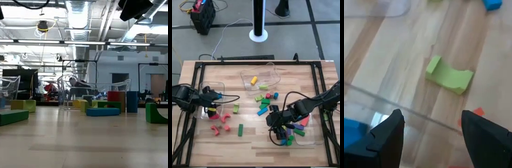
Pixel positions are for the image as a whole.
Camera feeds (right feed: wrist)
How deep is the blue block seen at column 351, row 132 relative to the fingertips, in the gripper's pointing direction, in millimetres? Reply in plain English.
Along where the gripper points, the separation between its tips and the blue block seen at column 351, row 132 is 87 millimetres.
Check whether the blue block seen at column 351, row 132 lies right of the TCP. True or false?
False.
